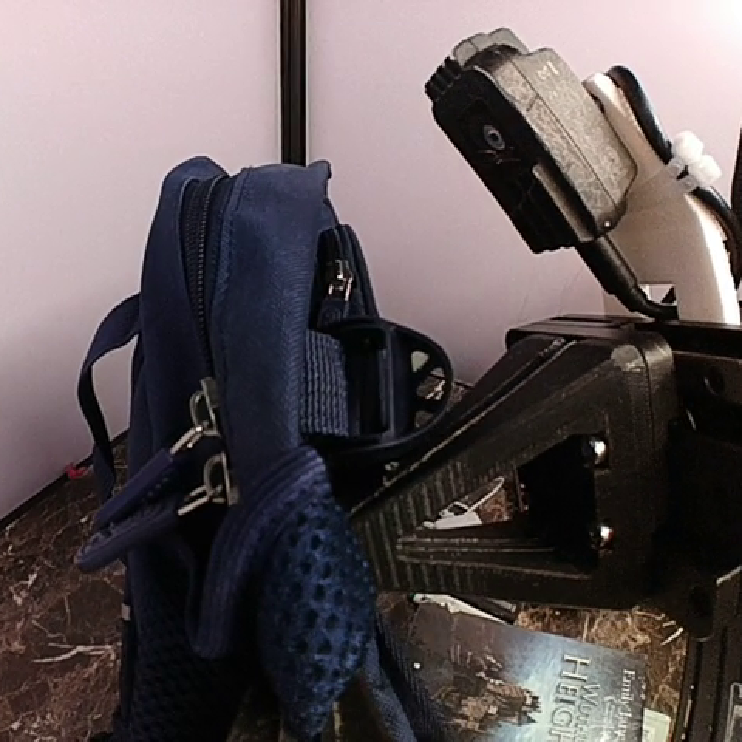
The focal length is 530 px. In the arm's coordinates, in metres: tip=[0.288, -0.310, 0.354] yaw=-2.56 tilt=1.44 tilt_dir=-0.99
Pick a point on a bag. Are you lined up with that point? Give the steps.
Bag: at (277, 398)
Spot straight below the gripper: (310, 654)
Offset right in the picture ~ -0.007 m
Offset up in the picture ~ 0.032 m
Picture right, in the arm's axes = (cos(yaw), sin(yaw)) = (cos(-2.56), sin(-2.56)) = (-0.836, -0.549)
Picture up, in the arm's axes = (-sin(yaw), cos(yaw)) = (0.549, -0.836)
Move = offset right * picture right + offset up * picture up = -0.007 * (-0.836, -0.549) + 0.032 * (0.549, -0.836) = (0.023, -0.023) m
Target = tip + move = (0.288, -0.310) + (0.023, -0.023) = (0.311, -0.333) m
Distance to move = sqrt(0.023**2 + (-0.023)**2) = 0.033 m
Lined up (within 0.02 m)? 0.033 >= 0.02, so no
